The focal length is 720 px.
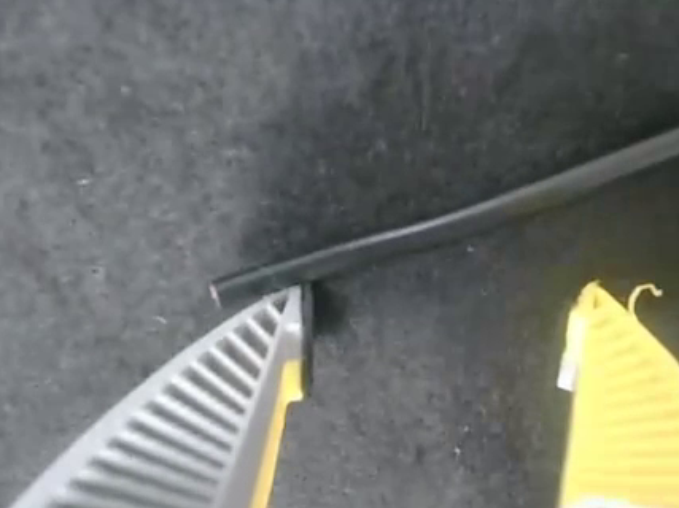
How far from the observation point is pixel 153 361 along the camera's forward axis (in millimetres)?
151

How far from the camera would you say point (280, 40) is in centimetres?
12.2

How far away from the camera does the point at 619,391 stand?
96 mm

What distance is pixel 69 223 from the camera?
14.1 centimetres

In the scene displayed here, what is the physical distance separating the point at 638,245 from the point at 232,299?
74 millimetres

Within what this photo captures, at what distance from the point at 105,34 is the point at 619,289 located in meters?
0.10

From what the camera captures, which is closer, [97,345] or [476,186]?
[476,186]

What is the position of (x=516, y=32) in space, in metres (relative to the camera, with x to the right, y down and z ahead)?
(0.028, -0.036, 0.113)

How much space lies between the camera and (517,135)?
11.9 centimetres

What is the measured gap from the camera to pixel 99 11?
0.13 metres

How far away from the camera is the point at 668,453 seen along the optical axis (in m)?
0.09

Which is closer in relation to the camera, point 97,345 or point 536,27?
point 536,27

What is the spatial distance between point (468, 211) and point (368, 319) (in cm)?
2.8

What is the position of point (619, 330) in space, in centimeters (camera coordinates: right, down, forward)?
(4.2, 1.2, 10.7)

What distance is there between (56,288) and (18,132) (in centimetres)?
3.1

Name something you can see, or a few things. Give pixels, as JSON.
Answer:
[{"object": "thin black cable", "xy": [560, 186]}]

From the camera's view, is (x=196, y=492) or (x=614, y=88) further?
(x=614, y=88)

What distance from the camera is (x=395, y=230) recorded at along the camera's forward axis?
0.13 m
